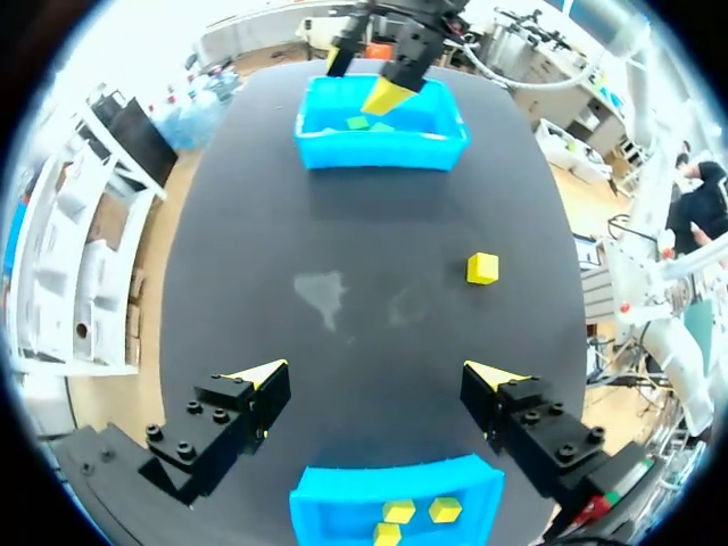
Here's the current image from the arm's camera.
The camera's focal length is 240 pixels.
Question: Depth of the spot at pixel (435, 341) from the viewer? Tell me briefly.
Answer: 26.9 cm or so.

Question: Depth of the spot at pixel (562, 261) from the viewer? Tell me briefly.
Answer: 31.3 cm or so.

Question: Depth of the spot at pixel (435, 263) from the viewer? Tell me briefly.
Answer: 29.3 cm or so.

